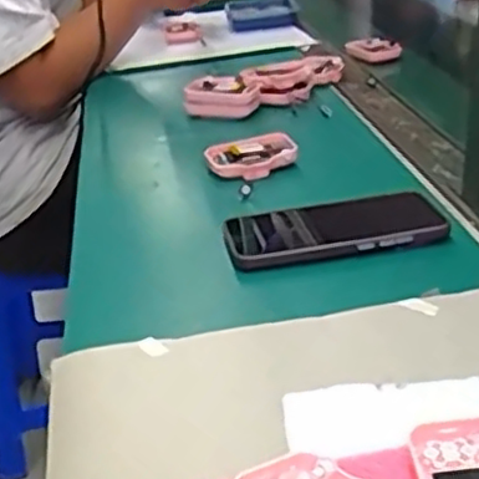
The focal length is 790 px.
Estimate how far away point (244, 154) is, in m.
0.736
